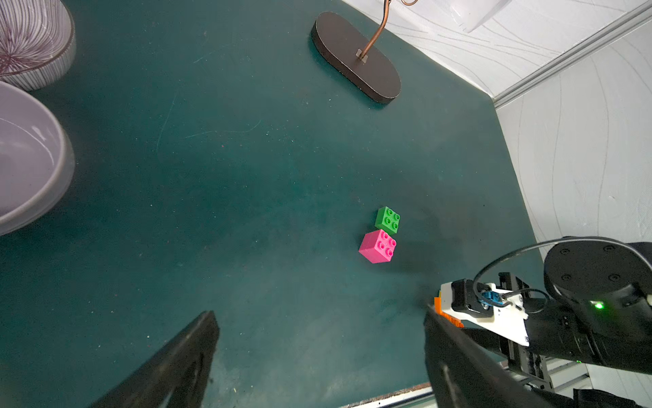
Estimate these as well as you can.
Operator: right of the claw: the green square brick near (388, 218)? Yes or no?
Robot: Yes
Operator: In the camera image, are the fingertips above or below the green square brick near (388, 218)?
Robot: Below
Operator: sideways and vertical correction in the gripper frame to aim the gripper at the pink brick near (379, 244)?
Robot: Right 7.7 cm; down 10.8 cm
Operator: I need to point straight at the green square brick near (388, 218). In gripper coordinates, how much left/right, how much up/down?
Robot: Right 10.3 cm; down 10.4 cm
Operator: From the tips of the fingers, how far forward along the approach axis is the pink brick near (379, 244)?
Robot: 19.1 cm
